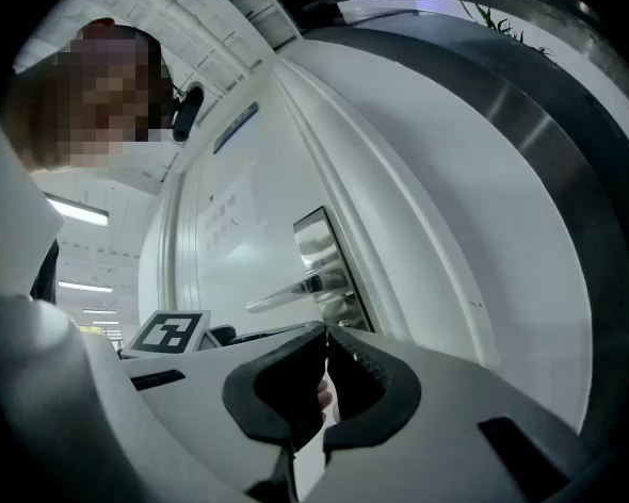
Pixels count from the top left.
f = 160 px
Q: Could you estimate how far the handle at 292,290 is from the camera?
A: 19.9 cm
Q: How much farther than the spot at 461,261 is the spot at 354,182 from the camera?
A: 9.0 cm
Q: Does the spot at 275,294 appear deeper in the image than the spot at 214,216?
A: no
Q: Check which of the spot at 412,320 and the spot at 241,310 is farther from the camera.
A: the spot at 241,310
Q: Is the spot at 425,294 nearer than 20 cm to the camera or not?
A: yes
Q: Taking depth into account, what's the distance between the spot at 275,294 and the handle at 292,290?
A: 3.3 cm
